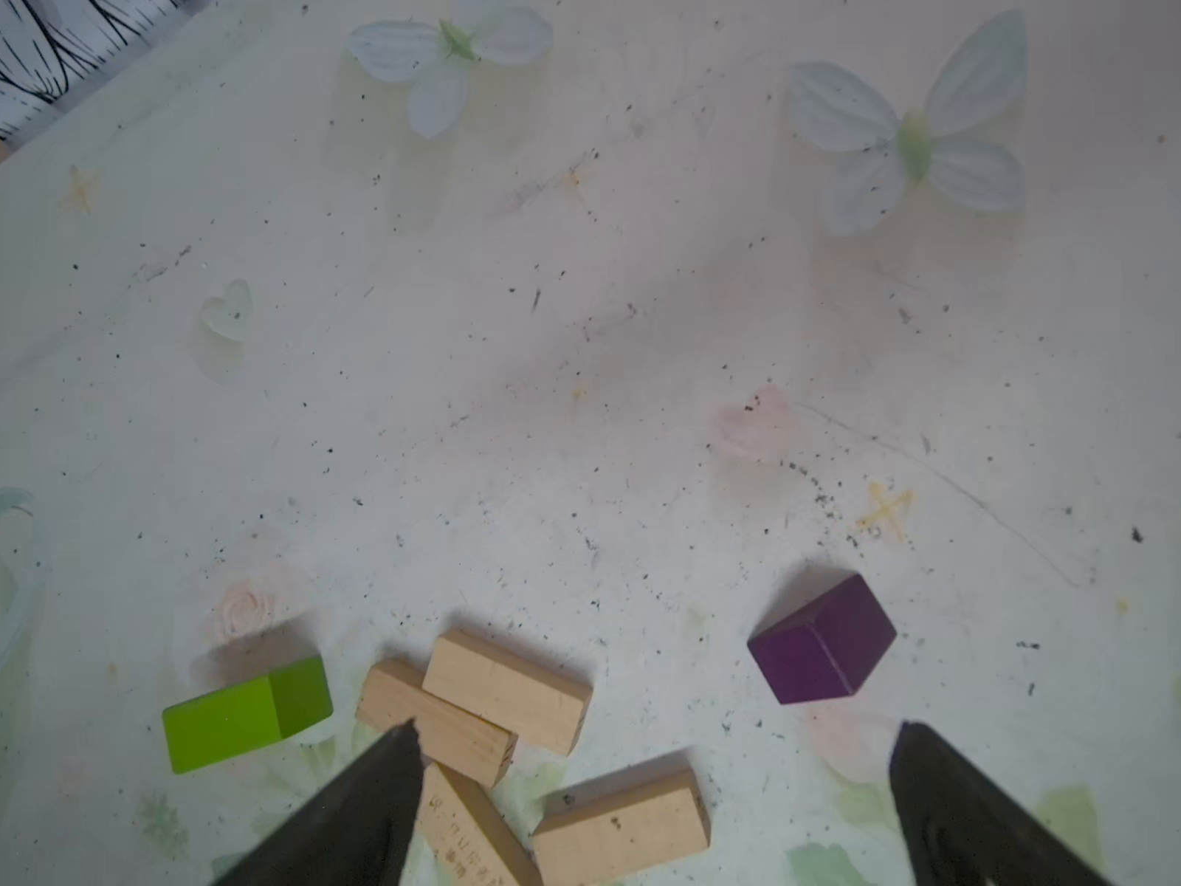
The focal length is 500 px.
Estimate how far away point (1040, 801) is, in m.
0.199
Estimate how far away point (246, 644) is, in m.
0.262
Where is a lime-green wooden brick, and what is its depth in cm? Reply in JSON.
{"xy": [250, 715], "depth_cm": 22.5}
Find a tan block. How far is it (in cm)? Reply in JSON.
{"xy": [461, 740], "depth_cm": 22.7}
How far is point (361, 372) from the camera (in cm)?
26.2
